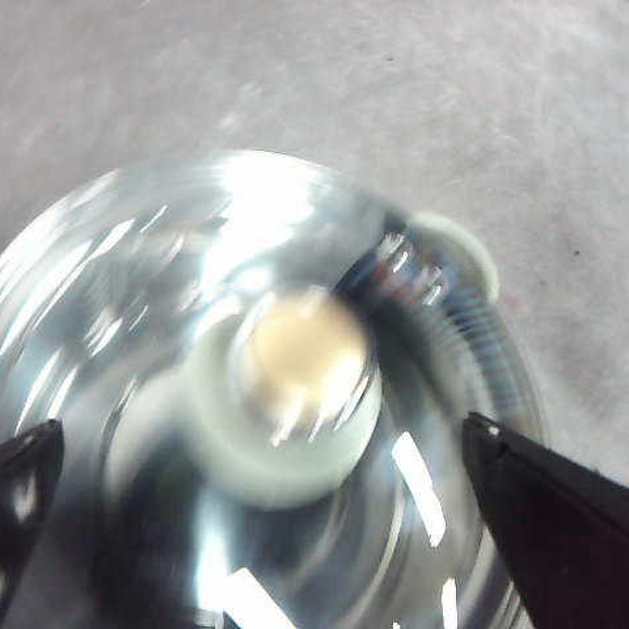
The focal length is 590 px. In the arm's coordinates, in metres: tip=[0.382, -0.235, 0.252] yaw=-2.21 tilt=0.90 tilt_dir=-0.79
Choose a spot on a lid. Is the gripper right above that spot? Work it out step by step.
Lid: pixel (261, 350)
Spot straight below the gripper: (196, 562)
Offset right in the image ~ 0.007 m
Offset up in the image ~ 0.041 m
Image right, in the arm's axes = (cos(yaw), sin(yaw)) = (cos(-2.21), sin(-2.21)) = (-0.597, -0.803)
Image up, in the arm's axes = (-sin(yaw), cos(yaw)) = (0.803, -0.597)
Move = offset right * image right + offset up * image up = 0.007 * (-0.597, -0.803) + 0.041 * (0.803, -0.597) = (0.029, -0.030) m
Goal = tip + move = (0.382, -0.235) + (0.029, -0.030) = (0.411, -0.265) m
Distance to move = sqrt(0.029**2 + (-0.030)**2) = 0.042 m
Lined up (within 0.02 m)? 0.042 >= 0.02, so no
